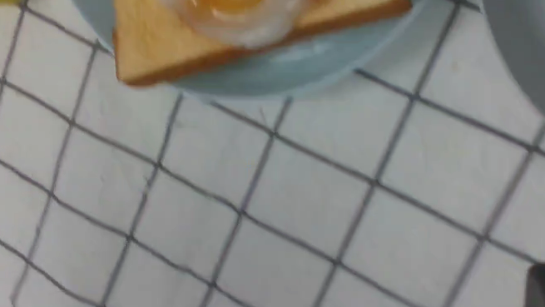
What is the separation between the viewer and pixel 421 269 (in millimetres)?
296

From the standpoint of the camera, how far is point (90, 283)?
1.224ft

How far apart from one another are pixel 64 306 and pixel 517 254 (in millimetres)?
224

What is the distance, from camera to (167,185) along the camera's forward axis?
343 mm

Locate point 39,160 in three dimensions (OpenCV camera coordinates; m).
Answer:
(-0.113, 0.003, 0.376)

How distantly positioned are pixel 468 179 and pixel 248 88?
0.303 ft

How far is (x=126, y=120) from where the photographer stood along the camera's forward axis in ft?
1.139

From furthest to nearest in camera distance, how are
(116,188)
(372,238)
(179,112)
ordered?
(116,188) → (179,112) → (372,238)

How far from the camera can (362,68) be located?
29.1cm

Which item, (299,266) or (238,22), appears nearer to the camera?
(238,22)

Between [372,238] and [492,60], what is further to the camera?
[372,238]

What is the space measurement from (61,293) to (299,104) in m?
0.165

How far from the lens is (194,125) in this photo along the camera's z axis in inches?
13.06

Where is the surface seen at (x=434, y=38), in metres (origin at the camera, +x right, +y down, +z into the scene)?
(0.060, -0.043, 0.276)

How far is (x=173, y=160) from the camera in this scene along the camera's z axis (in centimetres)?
34.0

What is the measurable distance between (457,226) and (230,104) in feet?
0.351

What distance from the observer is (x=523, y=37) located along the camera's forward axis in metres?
0.251

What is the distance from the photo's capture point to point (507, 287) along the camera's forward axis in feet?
0.927

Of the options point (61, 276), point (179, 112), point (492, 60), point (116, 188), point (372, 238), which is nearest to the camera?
point (492, 60)

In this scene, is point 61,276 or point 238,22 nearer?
point 238,22

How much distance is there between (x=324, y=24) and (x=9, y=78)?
185mm

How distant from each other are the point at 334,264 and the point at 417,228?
40mm

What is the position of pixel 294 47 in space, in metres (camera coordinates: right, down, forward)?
(0.008, -0.042, 0.295)
